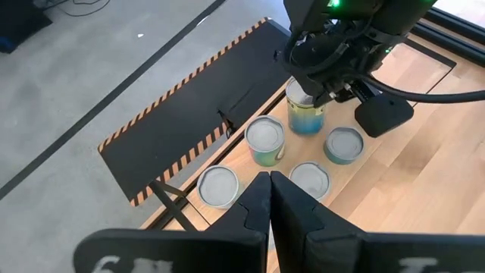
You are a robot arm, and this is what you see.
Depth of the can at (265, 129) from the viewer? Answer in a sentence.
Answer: Along the camera's viewing axis, the can at (265, 129) is 402 mm out.
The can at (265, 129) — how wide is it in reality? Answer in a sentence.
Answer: Width-wise, the can at (265, 129) comes in at 58 mm.
